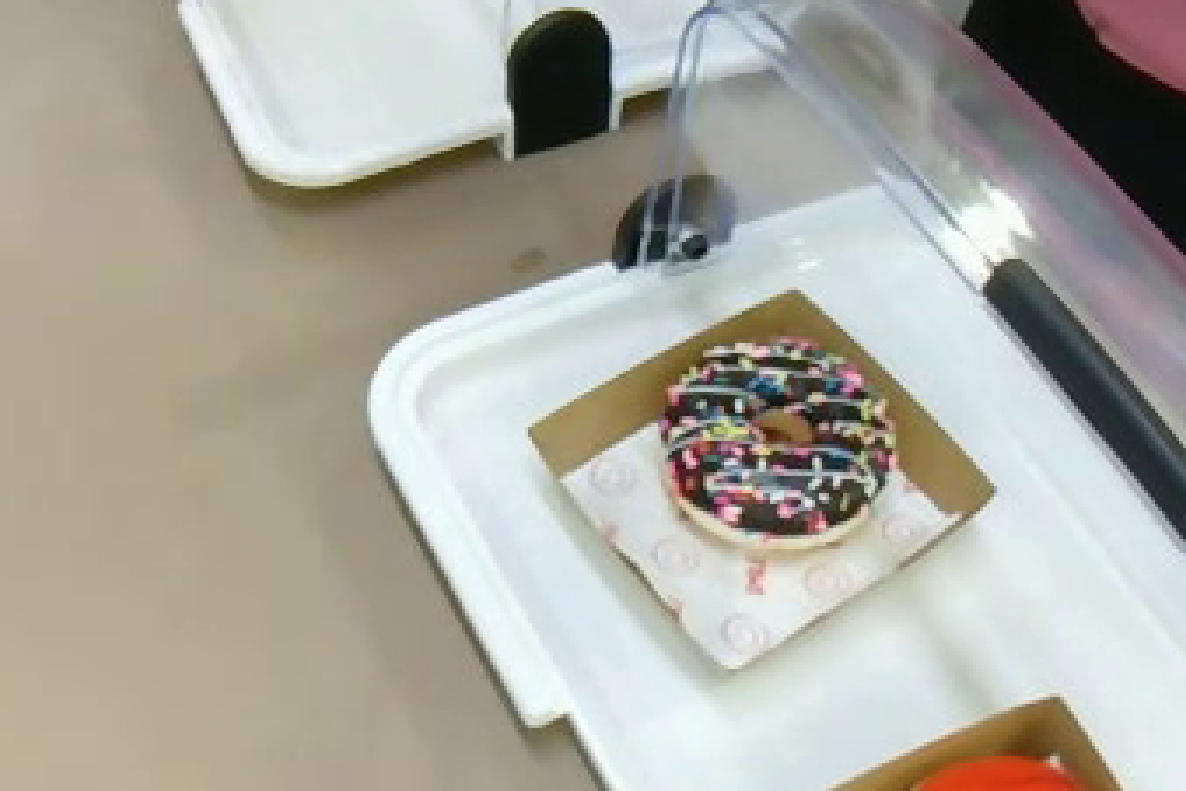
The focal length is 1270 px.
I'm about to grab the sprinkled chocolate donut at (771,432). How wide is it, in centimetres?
Close to 9.1cm.
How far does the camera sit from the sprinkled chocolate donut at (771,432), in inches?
Approximately 19.4in.
